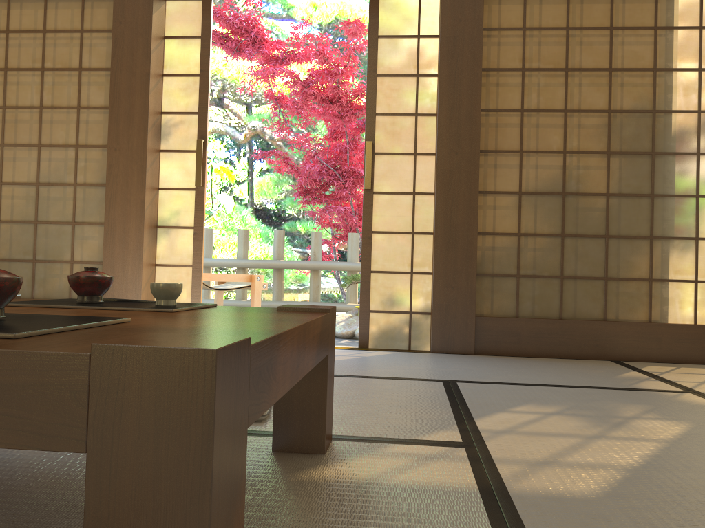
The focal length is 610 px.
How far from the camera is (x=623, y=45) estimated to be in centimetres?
364

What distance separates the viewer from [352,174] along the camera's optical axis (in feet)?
22.8

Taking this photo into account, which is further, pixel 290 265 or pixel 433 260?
pixel 290 265

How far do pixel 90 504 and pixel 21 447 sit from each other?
3.6 inches

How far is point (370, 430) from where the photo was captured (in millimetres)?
1710

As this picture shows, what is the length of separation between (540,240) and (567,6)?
1.42 meters

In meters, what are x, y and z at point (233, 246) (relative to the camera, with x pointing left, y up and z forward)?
(1.93, 0.28, 9.88)

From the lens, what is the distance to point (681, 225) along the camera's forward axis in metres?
3.59

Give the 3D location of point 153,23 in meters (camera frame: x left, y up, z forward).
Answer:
(1.25, 1.51, 3.84)

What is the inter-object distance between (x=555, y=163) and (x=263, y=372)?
3.25 meters

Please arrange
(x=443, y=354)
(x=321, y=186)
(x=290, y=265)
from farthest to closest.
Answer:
(x=321, y=186)
(x=290, y=265)
(x=443, y=354)

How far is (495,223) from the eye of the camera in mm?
3686

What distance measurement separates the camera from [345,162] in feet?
23.1

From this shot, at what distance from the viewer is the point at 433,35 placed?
3.85 m

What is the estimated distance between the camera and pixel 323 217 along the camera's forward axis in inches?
283

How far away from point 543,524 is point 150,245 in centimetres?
330

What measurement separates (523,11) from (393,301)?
6.36 feet

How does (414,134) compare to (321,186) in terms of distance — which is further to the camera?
(321,186)

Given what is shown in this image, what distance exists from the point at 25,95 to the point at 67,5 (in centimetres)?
65

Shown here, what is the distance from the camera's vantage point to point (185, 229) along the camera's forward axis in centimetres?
397

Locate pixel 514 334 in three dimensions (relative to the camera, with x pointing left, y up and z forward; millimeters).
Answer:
(-959, -417, 3610)

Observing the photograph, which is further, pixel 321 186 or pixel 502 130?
pixel 321 186

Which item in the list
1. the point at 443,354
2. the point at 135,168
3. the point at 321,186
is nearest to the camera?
the point at 443,354
